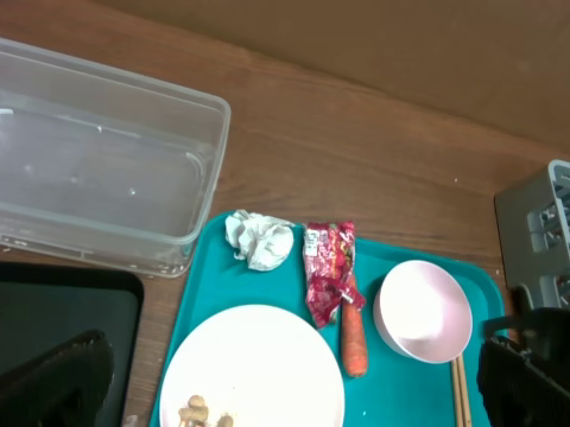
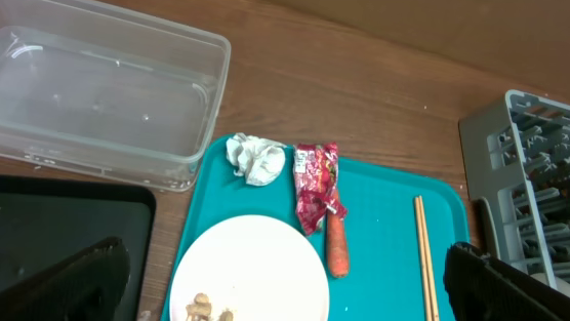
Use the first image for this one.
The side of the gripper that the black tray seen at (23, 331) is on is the left.
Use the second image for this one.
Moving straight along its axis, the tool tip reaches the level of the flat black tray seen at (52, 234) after 22.2 centimeters.
